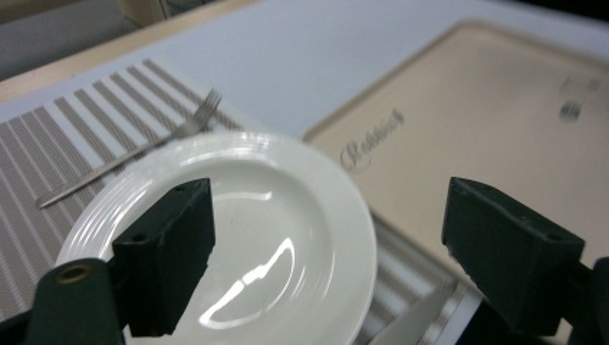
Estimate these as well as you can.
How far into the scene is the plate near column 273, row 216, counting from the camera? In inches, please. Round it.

10 in.

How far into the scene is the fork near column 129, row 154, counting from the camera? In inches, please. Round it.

13 in.

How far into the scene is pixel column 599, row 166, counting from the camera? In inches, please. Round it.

13 in.

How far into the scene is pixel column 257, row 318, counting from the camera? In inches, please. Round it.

8 in.

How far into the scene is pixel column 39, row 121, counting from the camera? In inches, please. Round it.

14 in.

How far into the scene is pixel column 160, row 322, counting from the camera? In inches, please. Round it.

3 in.

